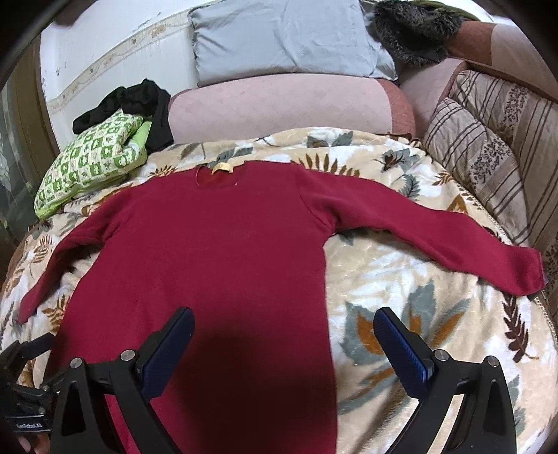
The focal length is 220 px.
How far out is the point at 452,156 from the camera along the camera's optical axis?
1.145 ft

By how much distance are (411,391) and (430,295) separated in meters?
0.167

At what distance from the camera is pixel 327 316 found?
190 millimetres

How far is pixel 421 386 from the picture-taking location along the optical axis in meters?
0.055

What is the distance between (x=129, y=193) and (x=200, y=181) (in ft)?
0.515

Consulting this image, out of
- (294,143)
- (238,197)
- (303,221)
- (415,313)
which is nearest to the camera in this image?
(415,313)

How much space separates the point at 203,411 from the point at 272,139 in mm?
518

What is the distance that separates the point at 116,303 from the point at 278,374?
0.691ft

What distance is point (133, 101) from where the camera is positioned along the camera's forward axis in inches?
17.23

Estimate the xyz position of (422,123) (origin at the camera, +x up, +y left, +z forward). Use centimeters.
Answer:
(35.9, -41.1, 44.6)

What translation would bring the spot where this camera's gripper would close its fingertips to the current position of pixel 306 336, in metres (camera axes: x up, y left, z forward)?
(-0.039, -0.020, 0.041)

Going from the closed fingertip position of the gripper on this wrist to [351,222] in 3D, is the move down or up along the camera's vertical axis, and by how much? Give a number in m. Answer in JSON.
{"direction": "up", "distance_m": 0.067}

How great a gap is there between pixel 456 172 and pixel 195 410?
60.4cm

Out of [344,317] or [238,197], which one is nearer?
[344,317]

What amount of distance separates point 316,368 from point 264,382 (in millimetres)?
42

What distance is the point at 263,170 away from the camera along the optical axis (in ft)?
1.247

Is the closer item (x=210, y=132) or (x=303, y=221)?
(x=303, y=221)

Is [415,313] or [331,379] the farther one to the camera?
[415,313]

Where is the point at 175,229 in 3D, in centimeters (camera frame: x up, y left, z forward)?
(2.7, 15.4, 28.8)

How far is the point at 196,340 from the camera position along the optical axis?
0.174 m

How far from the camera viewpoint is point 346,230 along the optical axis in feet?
0.884

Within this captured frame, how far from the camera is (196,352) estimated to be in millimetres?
165

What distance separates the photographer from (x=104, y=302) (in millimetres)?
201

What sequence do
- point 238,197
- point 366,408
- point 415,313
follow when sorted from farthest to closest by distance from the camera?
point 238,197, point 415,313, point 366,408

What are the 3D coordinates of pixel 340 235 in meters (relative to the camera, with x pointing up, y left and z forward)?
(0.015, -0.075, 0.265)

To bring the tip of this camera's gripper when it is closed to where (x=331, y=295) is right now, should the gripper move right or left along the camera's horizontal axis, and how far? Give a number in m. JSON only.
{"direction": "right", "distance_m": 0.048}

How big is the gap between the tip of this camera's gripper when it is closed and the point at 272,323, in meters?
0.062
